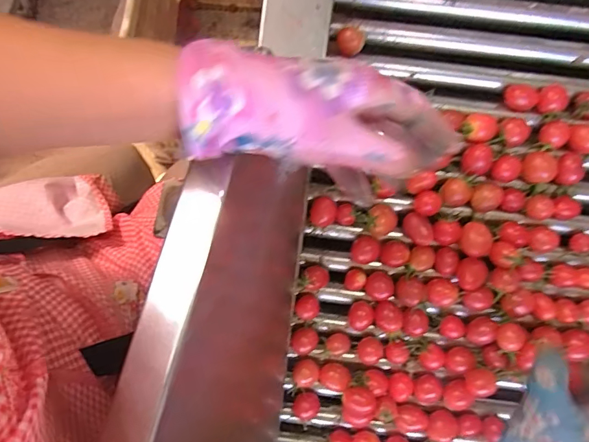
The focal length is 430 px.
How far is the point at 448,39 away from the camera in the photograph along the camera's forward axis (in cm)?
40.6

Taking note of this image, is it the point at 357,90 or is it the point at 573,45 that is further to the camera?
the point at 573,45

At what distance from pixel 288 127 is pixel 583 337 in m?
0.368

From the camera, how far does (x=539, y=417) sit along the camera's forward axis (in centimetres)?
27.3

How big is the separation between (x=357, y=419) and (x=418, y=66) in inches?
13.42

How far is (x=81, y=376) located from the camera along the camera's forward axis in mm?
312

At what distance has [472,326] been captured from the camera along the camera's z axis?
41.1 cm

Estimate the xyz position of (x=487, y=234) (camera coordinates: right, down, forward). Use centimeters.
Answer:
(17.8, 1.2, 39.9)

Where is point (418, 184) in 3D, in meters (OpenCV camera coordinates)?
(0.116, -0.034, 0.401)

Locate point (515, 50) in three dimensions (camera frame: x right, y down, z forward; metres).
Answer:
(0.208, -0.160, 0.406)

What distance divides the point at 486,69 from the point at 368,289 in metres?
0.236

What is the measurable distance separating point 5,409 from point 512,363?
15.41 inches

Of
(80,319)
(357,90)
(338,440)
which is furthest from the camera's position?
(338,440)

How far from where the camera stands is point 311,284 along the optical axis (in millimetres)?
409

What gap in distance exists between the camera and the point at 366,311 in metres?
0.410

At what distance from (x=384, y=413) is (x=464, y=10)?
383mm

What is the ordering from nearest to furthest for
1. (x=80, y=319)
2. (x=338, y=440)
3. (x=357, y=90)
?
(x=357, y=90) < (x=80, y=319) < (x=338, y=440)

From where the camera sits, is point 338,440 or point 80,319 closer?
point 80,319

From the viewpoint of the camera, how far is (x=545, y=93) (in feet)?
1.285

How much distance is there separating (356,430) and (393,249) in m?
0.185

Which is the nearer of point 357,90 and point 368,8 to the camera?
point 357,90

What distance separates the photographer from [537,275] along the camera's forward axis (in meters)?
0.403

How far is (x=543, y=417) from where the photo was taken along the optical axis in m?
0.272
